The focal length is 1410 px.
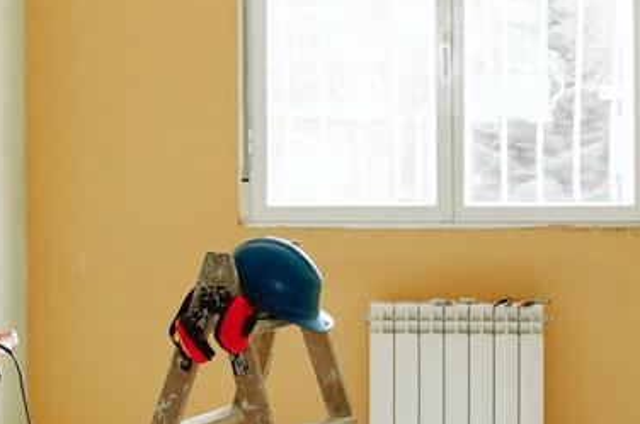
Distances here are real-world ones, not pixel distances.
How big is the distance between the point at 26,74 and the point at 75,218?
53 centimetres

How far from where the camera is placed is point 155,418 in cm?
315

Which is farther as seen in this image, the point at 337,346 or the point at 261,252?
the point at 337,346

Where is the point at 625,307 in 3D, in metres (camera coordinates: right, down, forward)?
(1.05, 0.33, 4.91)

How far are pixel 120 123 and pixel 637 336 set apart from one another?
193 centimetres

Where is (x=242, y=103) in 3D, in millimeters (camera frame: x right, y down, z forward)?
(-267, -375, 4849)

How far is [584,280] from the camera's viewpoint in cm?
490

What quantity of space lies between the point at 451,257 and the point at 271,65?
0.91 metres

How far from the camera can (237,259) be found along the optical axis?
3128 millimetres

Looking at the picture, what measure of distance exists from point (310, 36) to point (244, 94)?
0.31 metres

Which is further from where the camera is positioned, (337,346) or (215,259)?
(337,346)

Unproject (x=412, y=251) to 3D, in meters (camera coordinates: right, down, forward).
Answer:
(0.32, 0.13, 4.91)

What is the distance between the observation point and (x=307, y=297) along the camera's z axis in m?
3.11

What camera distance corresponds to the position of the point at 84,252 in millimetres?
4923

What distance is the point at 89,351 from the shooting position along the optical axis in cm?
495

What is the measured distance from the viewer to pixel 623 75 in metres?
4.86

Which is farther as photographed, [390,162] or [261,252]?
[390,162]

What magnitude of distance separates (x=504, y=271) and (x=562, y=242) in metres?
0.22

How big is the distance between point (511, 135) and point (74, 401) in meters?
1.78

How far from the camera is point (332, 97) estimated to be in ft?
16.1

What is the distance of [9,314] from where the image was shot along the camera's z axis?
4.70 m
